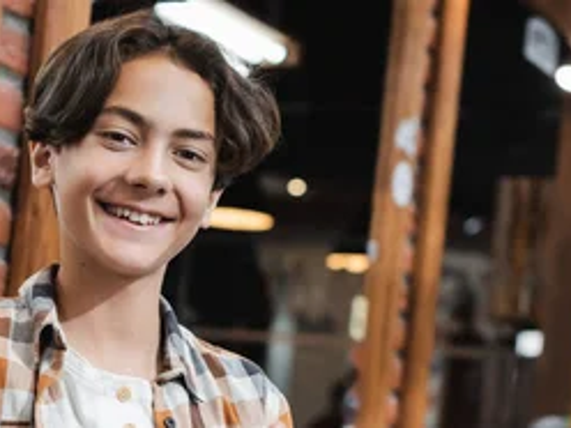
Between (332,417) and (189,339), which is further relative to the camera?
(332,417)

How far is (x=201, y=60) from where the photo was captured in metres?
1.69

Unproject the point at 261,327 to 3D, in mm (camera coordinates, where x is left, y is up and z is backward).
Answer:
(61, -287, -4738)

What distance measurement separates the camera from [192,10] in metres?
3.29

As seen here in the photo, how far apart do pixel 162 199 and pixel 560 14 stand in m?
3.65

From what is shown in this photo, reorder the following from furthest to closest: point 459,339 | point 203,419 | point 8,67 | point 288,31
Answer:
point 459,339
point 288,31
point 8,67
point 203,419

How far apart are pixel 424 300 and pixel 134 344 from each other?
2686 millimetres

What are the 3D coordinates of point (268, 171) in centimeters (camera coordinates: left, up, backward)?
(4, 9, -416)

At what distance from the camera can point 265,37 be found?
3752mm

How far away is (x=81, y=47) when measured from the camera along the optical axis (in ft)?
5.46

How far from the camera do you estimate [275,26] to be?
3811 mm

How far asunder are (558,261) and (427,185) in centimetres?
186

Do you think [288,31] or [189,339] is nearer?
[189,339]

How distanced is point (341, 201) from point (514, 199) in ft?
4.66

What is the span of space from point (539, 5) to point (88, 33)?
3.50 metres

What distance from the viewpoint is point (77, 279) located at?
1.67m

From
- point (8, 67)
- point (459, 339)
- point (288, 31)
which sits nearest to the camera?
point (8, 67)

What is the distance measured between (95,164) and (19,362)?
19 centimetres

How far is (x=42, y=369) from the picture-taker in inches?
62.7

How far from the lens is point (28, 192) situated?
2.60 metres

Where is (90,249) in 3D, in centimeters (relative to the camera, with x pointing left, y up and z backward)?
(17, -3, -165)

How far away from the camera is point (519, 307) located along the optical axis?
585 cm

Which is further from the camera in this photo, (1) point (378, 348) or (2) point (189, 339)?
(1) point (378, 348)
